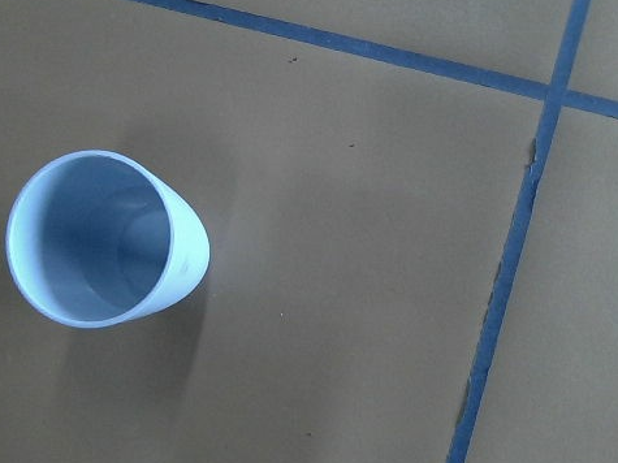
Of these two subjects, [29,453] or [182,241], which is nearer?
[182,241]

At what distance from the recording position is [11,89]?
15.44 inches

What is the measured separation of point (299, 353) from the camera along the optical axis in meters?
0.359

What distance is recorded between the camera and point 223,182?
37.3cm

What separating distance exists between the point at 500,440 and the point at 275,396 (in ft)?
0.441

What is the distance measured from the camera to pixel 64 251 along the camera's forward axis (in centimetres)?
31.5

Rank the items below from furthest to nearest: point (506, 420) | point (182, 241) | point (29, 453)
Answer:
point (29, 453) → point (506, 420) → point (182, 241)

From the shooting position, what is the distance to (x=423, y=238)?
358 millimetres

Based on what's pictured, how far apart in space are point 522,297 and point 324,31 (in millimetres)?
200

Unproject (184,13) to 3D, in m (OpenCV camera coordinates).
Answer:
(-0.078, -0.136, 0.386)

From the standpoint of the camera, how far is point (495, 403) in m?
0.345

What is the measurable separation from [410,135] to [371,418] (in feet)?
0.559

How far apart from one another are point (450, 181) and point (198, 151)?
0.155 metres

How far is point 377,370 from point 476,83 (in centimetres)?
18.1

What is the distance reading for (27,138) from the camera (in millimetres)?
388

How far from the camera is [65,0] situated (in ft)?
1.294

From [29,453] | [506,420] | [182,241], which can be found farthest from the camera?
[29,453]

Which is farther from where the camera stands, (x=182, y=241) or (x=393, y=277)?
(x=393, y=277)

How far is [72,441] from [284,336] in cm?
14.6

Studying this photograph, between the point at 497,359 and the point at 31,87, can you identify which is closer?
the point at 497,359

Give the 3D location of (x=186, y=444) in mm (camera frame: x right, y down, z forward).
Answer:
(-74, 129, 360)

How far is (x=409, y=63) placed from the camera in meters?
0.369

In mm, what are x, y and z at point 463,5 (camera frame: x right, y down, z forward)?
(94, -137, 369)
